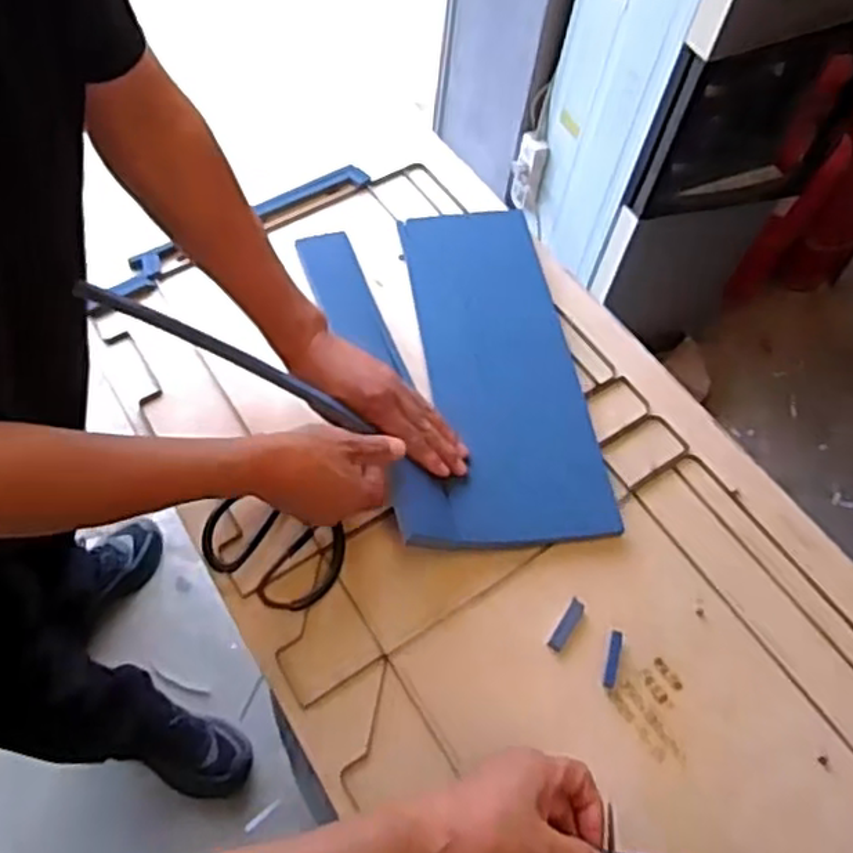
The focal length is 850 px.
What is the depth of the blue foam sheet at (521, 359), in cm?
83.6
